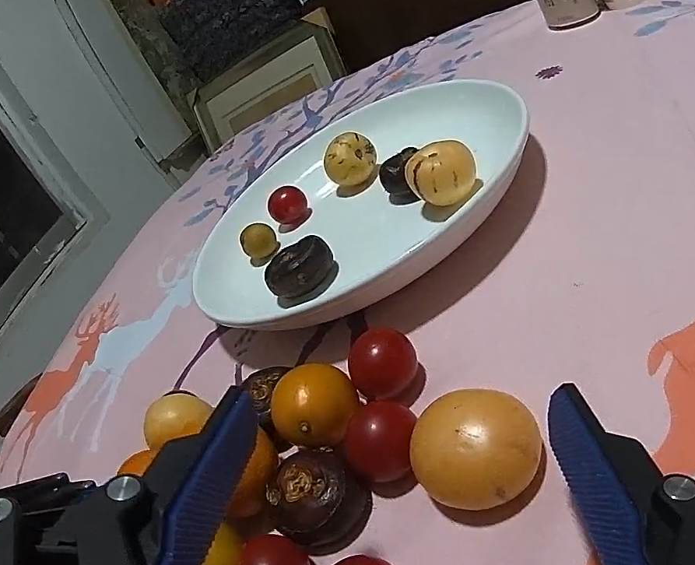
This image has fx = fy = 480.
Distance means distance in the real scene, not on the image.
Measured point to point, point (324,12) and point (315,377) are 1415mm apart.
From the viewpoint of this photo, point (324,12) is 1309mm away.
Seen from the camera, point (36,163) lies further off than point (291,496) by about 1156mm.
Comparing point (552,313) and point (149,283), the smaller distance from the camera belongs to point (552,313).
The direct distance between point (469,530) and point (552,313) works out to 96mm.
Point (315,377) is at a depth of 190mm.
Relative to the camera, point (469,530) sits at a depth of 140mm.
